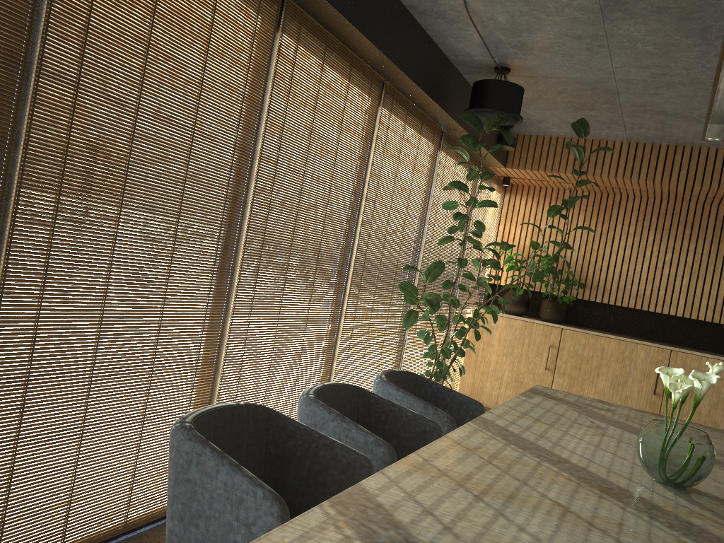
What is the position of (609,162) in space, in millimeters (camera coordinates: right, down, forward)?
(2839, -1255, 7204)

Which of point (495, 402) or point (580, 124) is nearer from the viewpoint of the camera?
point (580, 124)

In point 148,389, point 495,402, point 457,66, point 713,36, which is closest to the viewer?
point 148,389

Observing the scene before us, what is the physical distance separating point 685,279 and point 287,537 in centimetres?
758

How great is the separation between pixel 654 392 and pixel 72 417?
255 inches

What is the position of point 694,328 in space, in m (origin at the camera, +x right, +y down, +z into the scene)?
(4.19, 0.72, 7.90)

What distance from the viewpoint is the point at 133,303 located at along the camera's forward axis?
9.90 feet

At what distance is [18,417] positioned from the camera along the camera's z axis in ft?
8.40

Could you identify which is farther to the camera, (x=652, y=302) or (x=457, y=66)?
(x=652, y=302)

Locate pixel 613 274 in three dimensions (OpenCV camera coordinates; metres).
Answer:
(3.35, 0.04, 8.35)

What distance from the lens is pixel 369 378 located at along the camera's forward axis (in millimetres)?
5687

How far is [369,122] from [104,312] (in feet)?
8.87

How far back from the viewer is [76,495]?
2894 millimetres

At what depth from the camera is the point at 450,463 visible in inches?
92.8

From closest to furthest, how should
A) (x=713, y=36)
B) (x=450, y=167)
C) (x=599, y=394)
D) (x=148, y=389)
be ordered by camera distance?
(x=148, y=389) < (x=713, y=36) < (x=450, y=167) < (x=599, y=394)

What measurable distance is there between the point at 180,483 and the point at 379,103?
3.58 meters

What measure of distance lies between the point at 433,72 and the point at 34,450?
4031mm

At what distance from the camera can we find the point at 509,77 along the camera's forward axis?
568cm

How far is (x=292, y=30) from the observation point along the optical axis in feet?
12.4

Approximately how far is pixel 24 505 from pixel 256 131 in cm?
223

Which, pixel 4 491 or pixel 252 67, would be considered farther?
pixel 252 67

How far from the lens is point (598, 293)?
8227mm

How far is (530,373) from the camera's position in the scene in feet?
26.1
